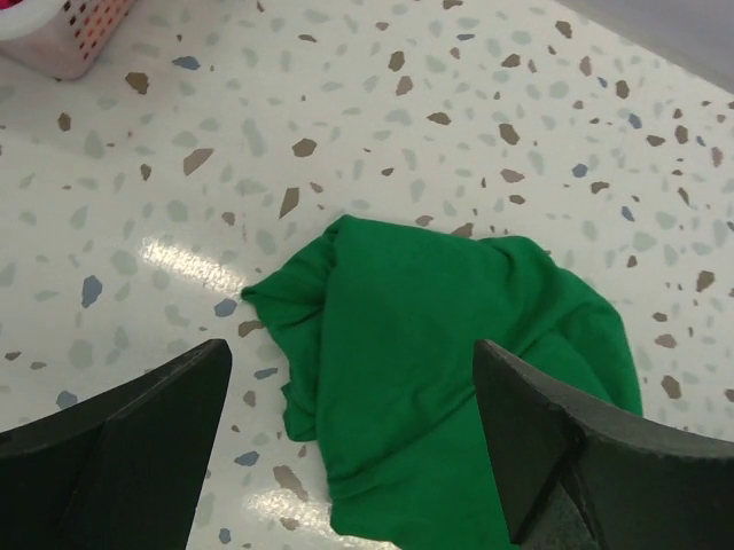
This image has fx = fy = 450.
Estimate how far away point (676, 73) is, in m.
0.425
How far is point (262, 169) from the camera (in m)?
0.335
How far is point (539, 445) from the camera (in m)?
0.092
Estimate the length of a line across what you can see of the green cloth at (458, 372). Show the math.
Actual size ≈ 24.9 cm
Opposite edges: (287, 428), (619, 320)
Apparent size = √((619 − 287)² + (428 − 320)²) = 349 px
